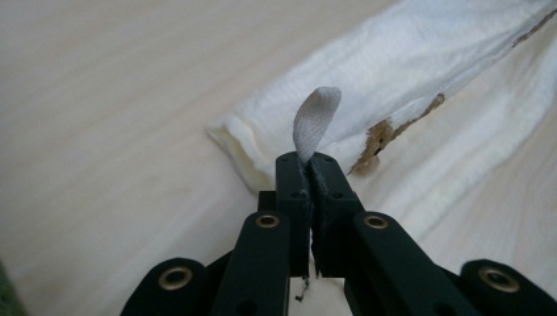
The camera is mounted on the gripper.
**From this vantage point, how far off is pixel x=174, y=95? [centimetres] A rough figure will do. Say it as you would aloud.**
twenty-one centimetres

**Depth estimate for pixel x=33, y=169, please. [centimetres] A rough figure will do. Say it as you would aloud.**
eighteen centimetres

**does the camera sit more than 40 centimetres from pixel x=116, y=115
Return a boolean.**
false

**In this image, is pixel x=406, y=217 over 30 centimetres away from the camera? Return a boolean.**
false

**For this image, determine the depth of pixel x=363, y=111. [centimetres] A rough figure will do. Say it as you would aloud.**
twenty-one centimetres

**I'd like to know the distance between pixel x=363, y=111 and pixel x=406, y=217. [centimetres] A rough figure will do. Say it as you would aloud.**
eight centimetres

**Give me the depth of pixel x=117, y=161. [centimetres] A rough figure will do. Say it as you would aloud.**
eighteen centimetres

